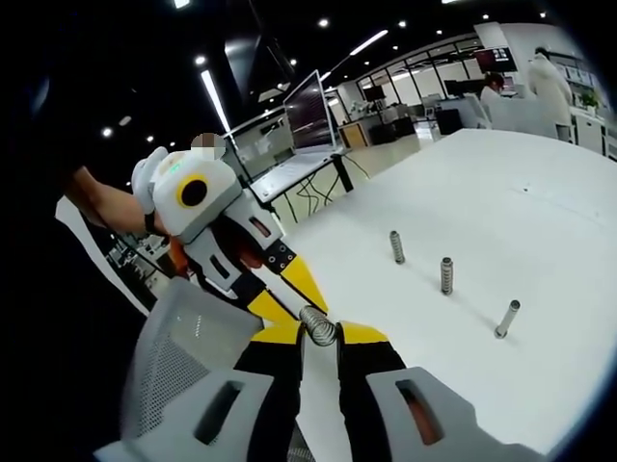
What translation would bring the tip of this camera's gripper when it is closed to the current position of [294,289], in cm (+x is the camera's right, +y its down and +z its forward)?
(-2.1, -2.0, 2.9)

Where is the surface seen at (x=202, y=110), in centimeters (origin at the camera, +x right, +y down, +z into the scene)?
(-265.2, -292.8, 355.2)

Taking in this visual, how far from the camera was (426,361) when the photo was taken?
16.7cm

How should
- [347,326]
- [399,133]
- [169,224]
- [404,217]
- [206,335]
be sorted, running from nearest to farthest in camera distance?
[347,326] → [169,224] → [206,335] → [404,217] → [399,133]

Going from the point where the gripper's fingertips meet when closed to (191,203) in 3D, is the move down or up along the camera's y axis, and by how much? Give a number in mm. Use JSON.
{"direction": "up", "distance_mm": 86}

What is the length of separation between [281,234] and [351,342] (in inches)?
4.22

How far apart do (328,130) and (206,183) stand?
1.521ft

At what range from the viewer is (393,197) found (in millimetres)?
501

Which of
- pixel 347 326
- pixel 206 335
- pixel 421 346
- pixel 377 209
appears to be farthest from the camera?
pixel 377 209

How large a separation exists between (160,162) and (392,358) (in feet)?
0.697

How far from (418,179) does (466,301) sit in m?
0.422

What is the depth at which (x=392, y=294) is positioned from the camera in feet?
0.883

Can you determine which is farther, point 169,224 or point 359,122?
point 359,122

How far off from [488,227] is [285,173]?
56.2 centimetres

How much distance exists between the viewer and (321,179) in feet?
11.872

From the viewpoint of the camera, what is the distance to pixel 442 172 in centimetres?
49.5

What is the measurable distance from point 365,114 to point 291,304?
18.208ft

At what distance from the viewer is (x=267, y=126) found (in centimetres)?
520.5

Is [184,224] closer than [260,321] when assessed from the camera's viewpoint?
Yes

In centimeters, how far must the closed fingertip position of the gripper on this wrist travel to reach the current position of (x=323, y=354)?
14.5

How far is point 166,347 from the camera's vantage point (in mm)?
176

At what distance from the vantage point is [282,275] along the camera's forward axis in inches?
5.96

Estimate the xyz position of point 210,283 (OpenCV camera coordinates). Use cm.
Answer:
(-8.9, 4.0, 15.2)

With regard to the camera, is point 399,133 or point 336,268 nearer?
point 336,268

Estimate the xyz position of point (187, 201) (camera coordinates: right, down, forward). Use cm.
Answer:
(-9.7, -2.5, 13.0)

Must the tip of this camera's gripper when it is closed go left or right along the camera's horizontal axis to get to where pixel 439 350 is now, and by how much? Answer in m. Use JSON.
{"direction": "right", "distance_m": 0.131}

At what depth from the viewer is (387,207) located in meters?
0.473
